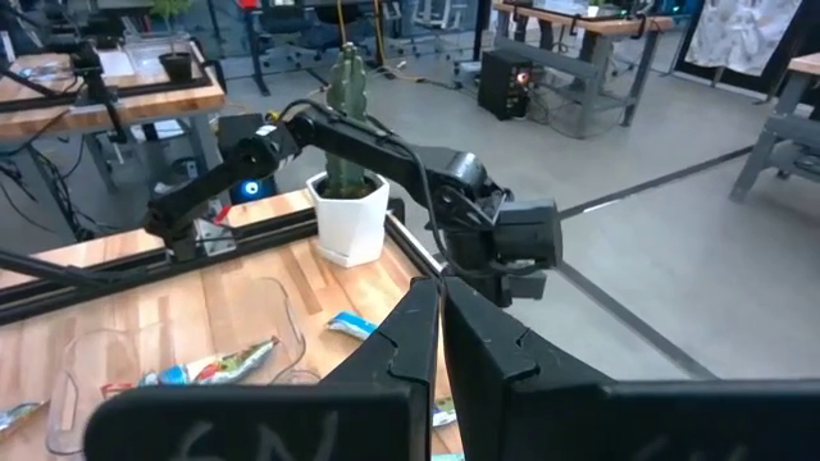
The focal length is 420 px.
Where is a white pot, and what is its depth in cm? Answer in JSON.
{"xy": [351, 218], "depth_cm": 69.9}
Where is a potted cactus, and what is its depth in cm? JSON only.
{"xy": [349, 191], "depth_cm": 71.0}
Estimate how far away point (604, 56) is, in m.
3.062
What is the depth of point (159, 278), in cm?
72.5
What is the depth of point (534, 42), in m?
3.669
